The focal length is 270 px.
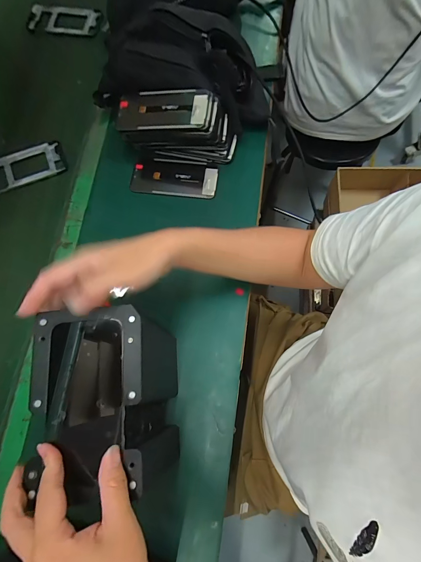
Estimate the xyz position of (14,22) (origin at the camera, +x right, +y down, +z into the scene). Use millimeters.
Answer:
(-410, -533, 747)

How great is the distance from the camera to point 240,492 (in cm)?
46.1

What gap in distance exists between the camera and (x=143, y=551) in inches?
7.73

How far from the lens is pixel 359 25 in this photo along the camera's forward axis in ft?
2.23

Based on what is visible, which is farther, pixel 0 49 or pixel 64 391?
pixel 0 49

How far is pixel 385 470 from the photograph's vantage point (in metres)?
0.16

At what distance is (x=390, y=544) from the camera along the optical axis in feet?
0.46

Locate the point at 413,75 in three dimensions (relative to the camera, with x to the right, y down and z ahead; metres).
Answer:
(0.528, -0.508, 0.737)

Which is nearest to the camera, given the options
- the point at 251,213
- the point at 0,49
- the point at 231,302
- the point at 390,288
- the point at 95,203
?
the point at 390,288

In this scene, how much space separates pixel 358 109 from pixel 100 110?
664 millimetres

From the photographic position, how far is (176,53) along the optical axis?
1.666ft

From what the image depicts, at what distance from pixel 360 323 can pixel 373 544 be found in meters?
0.17

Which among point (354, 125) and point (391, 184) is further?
point (354, 125)

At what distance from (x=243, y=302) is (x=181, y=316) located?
0.342ft

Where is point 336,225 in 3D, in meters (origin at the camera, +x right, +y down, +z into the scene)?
(0.167, -0.067, 0.352)

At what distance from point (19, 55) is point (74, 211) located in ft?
1.42

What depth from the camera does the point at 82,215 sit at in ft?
1.82

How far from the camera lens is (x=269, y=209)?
128.0 centimetres

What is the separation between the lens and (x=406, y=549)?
130 millimetres

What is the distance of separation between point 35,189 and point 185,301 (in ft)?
1.24

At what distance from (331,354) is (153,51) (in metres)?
0.53

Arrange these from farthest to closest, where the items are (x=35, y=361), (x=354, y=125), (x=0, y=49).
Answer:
(x=354, y=125) > (x=0, y=49) > (x=35, y=361)

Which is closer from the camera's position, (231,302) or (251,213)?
(231,302)
